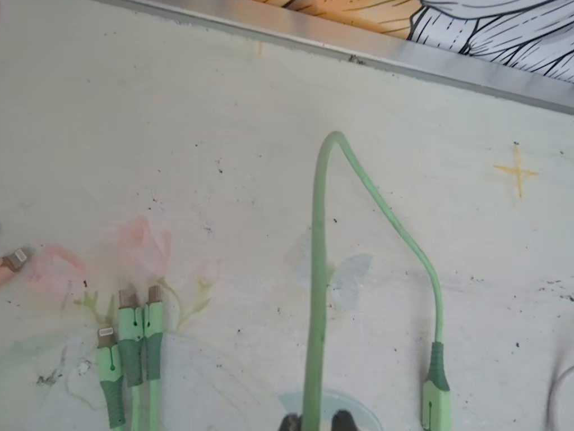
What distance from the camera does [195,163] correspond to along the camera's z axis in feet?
0.680

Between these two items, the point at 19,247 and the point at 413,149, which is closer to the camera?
the point at 19,247

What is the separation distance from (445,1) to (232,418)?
0.266 m

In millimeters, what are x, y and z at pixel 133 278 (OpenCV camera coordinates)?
(-72, 28, 187)

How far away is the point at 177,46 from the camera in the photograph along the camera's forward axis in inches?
8.82

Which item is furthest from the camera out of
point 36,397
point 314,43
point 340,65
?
point 314,43

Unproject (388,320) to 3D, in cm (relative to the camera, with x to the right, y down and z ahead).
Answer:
(5.5, 5.3, 20.0)

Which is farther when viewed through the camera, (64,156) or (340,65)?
(340,65)

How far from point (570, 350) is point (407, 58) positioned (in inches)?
8.18

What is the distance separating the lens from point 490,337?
207 millimetres

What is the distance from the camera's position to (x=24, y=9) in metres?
0.215

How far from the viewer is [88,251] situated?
187 millimetres

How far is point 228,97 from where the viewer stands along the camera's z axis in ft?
0.725

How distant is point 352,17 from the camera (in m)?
0.270

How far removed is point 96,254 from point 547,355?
25.2 centimetres

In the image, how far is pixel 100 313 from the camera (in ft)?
0.593

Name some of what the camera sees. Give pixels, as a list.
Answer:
- soft green cable (316, 271)

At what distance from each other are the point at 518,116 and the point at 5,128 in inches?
12.05
